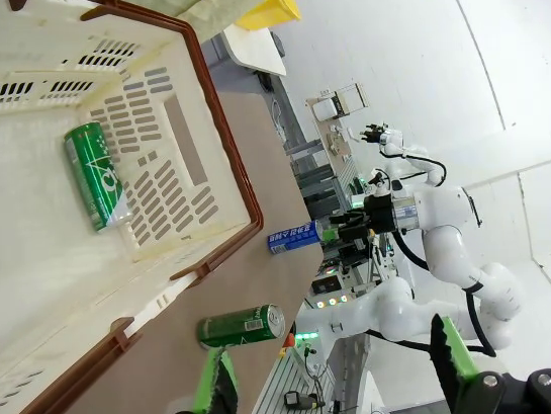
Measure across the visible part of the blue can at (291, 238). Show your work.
Real size ≈ 13.3 cm
Opposite edges: (268, 245), (321, 230)
Size in pixels = √((321 - 268)² + (245 - 230)²) = 55 px
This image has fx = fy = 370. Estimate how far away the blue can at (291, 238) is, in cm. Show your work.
Depth = focal length × real size / size in pixels = 370 × 13.3 / 55 = 89.5 cm
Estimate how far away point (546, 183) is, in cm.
375.8
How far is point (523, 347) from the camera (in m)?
2.99
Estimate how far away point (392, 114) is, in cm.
405.9
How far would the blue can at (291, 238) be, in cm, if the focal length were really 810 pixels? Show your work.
Depth = focal length × real size / size in pixels = 810 × 13.3 / 55 = 195.9 cm
